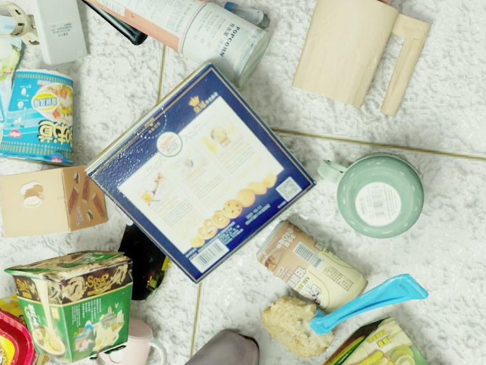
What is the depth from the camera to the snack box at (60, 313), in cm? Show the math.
Edge pixels: (4, 270), (132, 270)
True size across the view ≈ 14.8 cm
Size in pixels = 132 - 4 = 128 px
Focal length ≈ 590 px
Depth = focal length × true size / size in pixels = 590 × 14.8 / 128 = 68.2 cm
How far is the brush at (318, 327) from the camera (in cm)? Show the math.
Edge pixels: (264, 327), (428, 295)
True size across the view ≈ 16.6 cm
Size in pixels = √((428 - 264)² + (327 - 295)²) = 167 px
Depth = focal length × true size / size in pixels = 590 × 16.6 / 167 = 58.6 cm
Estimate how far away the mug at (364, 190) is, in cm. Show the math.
Edge pixels: (318, 173), (418, 173)
True size across the view ≈ 10.3 cm
Size in pixels = 418 - 318 = 100 px
Depth = focal length × true size / size in pixels = 590 × 10.3 / 100 = 60.8 cm
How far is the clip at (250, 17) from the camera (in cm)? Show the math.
Edge pixels: (226, 2), (269, 24)
True size across the view ≈ 5.6 cm
Size in pixels = √((269 - 226)² + (24 - 2)²) = 48 px
Depth = focal length × true size / size in pixels = 590 × 5.6 / 48 = 68.8 cm
